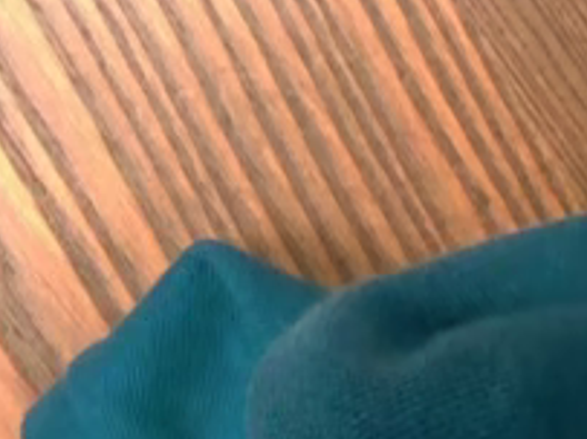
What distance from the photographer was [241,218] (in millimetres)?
209

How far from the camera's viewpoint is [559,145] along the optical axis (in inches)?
8.21

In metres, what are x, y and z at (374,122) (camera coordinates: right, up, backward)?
(0.018, 0.021, -0.208)

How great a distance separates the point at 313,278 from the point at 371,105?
0.131ft

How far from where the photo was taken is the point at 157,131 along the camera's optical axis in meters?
0.208

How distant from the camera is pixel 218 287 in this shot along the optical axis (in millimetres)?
184

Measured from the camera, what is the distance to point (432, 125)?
0.208 metres

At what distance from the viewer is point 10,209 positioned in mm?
209

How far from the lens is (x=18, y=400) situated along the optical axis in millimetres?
212

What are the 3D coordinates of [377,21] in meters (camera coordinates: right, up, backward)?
(0.019, 0.042, -0.207)

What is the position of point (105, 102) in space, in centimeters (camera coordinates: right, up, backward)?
(-3.8, 2.4, -20.8)

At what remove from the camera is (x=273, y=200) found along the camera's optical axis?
0.209 meters

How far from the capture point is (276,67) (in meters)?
0.208
